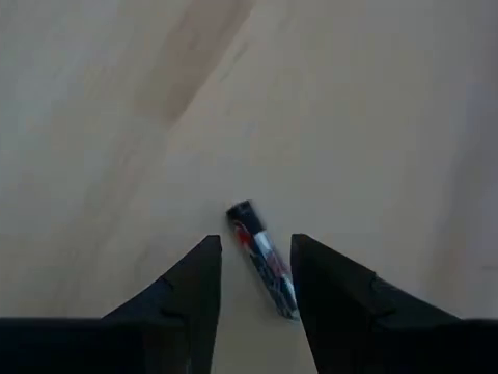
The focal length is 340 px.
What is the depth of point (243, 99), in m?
0.143
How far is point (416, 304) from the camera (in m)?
0.062
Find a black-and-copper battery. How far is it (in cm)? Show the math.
Pixel: (245, 222)
Edge pixels: (235, 205), (298, 318)
Span in the image = sqrt((298 - 235)^2 + (318 - 205)^2) = 129 px
Physical span: about 4.5 cm
Depth = focal length * physical span / span in the image = 340 * 4.5 / 129 = 11.9 cm
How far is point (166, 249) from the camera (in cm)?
12.2
